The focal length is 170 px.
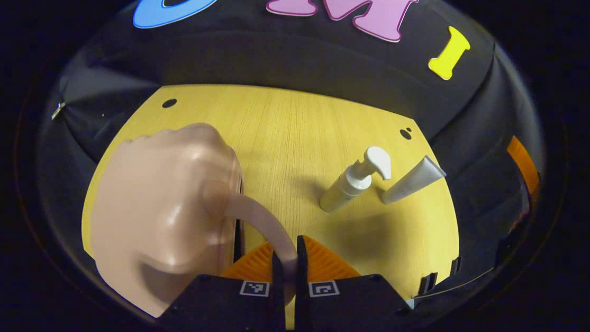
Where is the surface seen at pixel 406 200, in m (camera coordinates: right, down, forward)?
(0.295, 0.107, 0.376)

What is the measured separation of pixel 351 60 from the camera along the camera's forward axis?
14.40 inches

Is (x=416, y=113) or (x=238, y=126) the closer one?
(x=238, y=126)

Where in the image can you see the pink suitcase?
(165, 217)

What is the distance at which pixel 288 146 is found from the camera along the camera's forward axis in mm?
398

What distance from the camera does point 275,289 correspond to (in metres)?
0.07

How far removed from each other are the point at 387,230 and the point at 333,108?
0.43 m

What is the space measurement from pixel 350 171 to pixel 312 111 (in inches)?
12.52

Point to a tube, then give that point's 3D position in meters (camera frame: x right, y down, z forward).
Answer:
(411, 181), at (0.224, 0.035, 0.274)

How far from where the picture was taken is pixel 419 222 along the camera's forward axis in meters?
0.35

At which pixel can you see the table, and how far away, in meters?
[291, 122], 0.444 meters

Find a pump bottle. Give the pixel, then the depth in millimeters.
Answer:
(352, 180), 226 millimeters

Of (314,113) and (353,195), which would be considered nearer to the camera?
(353,195)

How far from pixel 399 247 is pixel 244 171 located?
40.1 centimetres

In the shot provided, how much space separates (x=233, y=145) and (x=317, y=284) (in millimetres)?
363

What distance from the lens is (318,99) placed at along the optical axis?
0.52 m

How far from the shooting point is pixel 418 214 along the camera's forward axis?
0.36m

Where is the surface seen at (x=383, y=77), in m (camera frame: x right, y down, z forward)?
(0.276, -0.311, 0.410)

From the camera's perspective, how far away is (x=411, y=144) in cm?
51.3

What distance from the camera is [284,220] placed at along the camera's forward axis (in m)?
0.30

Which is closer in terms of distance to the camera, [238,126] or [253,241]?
[253,241]
